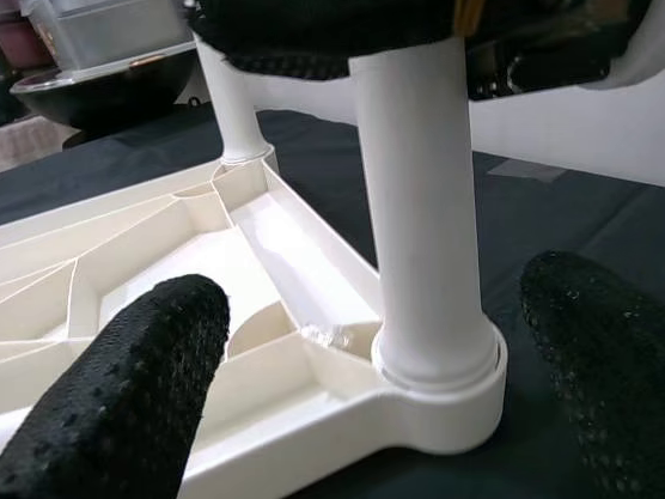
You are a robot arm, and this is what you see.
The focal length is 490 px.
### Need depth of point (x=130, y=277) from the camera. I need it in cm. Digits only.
36.4

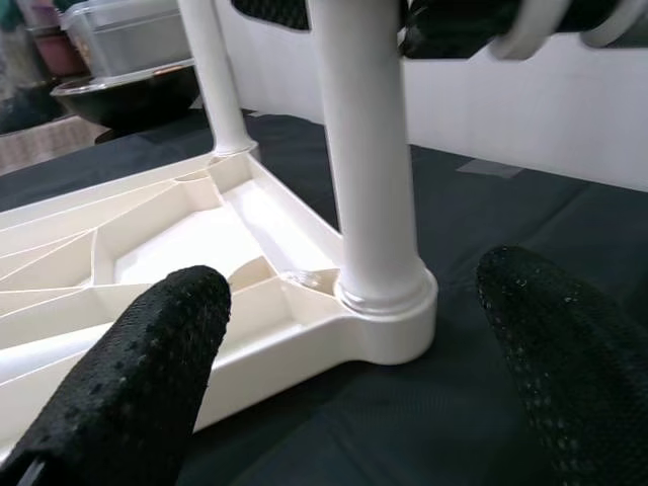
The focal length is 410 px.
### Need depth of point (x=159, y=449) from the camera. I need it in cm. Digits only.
6.3

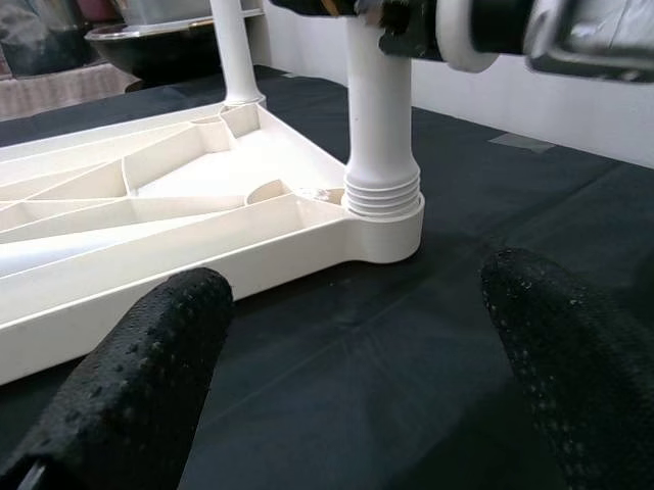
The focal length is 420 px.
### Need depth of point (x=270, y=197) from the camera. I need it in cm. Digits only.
31.8

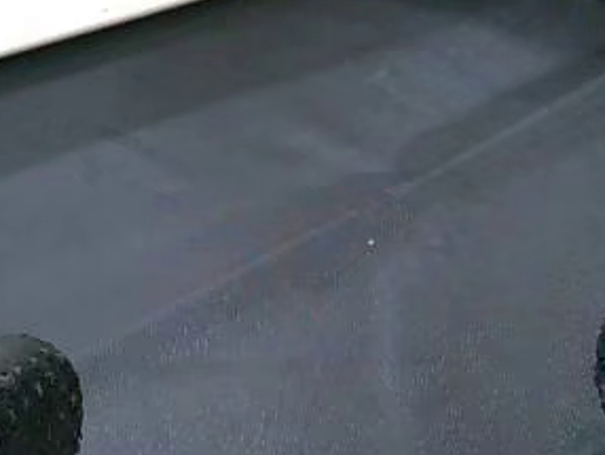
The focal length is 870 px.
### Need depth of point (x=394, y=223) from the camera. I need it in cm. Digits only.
25.4

